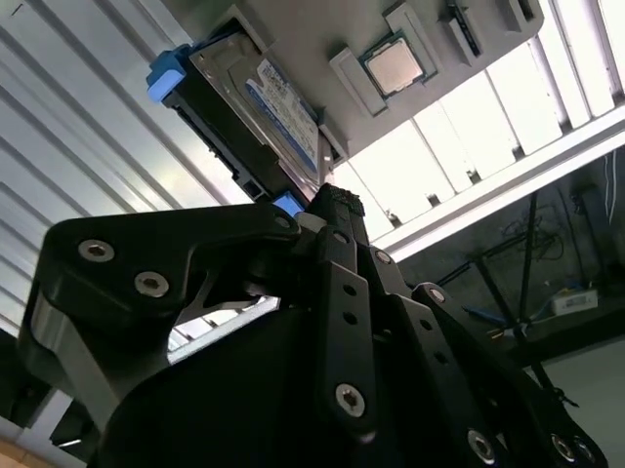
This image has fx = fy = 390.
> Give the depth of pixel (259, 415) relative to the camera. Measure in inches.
2.5
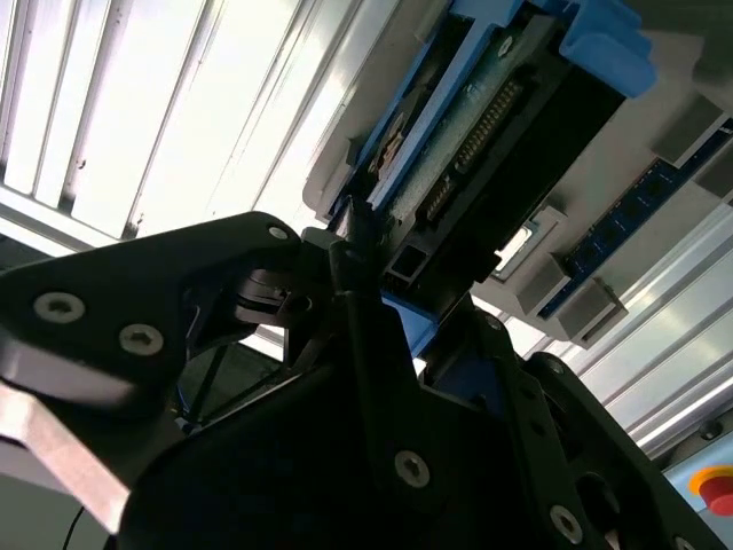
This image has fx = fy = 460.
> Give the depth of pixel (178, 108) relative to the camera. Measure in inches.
9.7
